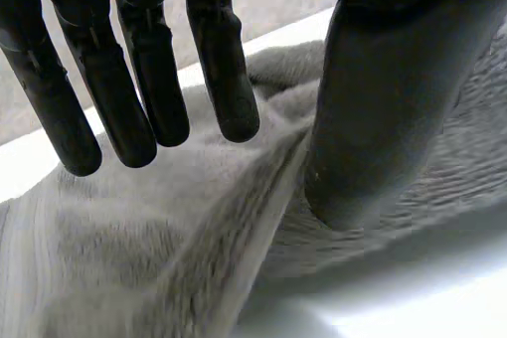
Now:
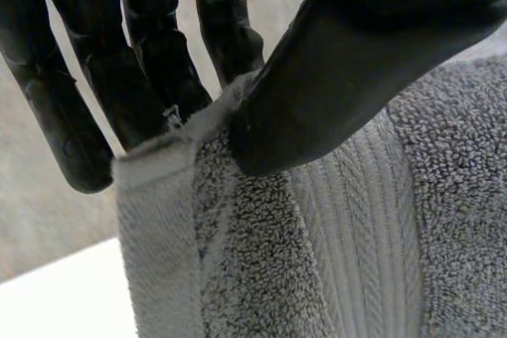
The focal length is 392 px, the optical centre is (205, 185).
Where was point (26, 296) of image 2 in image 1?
out of view
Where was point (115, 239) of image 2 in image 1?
out of view
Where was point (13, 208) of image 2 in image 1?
out of view
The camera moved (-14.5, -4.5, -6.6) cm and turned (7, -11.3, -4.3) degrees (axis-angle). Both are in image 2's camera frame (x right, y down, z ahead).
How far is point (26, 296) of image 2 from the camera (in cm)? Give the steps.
Match in image 1: out of view, so can't triangulate
Estimated depth: about 54.7 cm
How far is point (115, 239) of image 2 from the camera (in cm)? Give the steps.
Match in image 1: out of view, so can't triangulate
Estimated depth: about 65.5 cm
